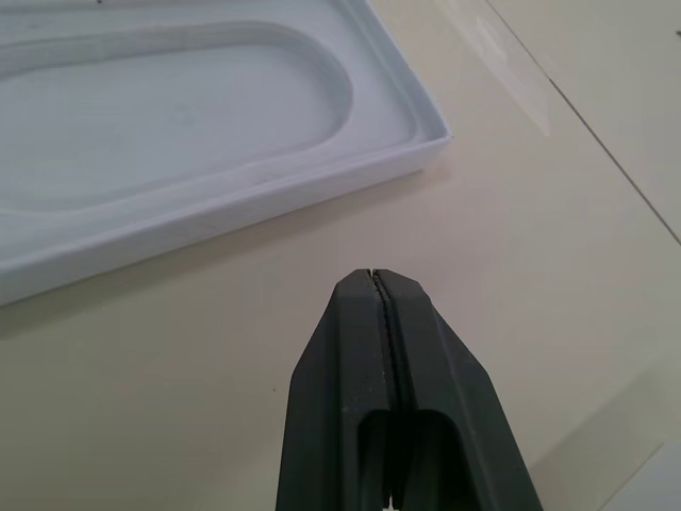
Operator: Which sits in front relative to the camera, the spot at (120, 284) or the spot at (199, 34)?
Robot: That would be the spot at (120, 284).
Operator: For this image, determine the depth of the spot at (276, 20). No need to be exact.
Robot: The spot at (276, 20) sits about 17 cm away.
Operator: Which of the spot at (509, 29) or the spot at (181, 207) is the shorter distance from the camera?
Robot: Going with the spot at (181, 207).
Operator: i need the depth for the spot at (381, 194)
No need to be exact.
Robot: It's about 17 cm away.
